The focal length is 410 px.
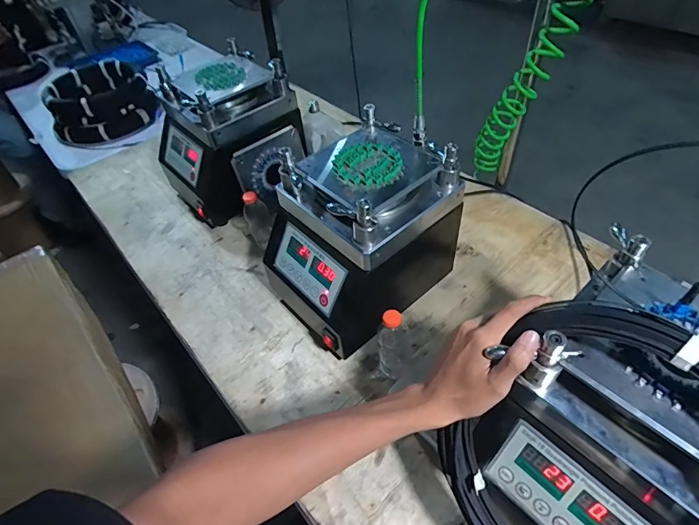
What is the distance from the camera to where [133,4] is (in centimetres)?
223.0

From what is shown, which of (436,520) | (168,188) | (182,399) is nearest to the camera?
(436,520)

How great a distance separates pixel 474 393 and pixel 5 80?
7.772 ft

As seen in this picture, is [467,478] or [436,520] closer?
[467,478]

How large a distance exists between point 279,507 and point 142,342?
1574 mm

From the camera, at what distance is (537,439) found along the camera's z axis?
0.426 meters

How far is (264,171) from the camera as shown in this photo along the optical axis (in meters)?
0.917

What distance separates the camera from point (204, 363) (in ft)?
2.409

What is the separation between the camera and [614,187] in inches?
88.48

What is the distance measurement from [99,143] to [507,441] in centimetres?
146.2

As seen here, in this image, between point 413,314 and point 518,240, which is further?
point 518,240

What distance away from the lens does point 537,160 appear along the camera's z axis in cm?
225.3

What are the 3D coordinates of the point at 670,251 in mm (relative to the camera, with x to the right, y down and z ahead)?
(1750, -57, 2181)

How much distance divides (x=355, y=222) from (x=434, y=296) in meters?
0.304

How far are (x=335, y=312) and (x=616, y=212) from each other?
228.4 cm

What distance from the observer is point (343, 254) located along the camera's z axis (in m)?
0.581

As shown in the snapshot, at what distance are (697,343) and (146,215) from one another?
106.6 centimetres

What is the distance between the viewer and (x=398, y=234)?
1.897 feet

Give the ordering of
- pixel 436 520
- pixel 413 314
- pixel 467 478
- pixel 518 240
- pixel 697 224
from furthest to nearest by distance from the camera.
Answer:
pixel 697 224, pixel 518 240, pixel 413 314, pixel 436 520, pixel 467 478

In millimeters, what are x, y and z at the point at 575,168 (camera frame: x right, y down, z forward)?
(1199, -497, 2135)

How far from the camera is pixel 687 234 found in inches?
83.12

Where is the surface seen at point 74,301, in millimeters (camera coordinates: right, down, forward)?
(-669, 94, 1016)

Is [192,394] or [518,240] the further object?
[192,394]
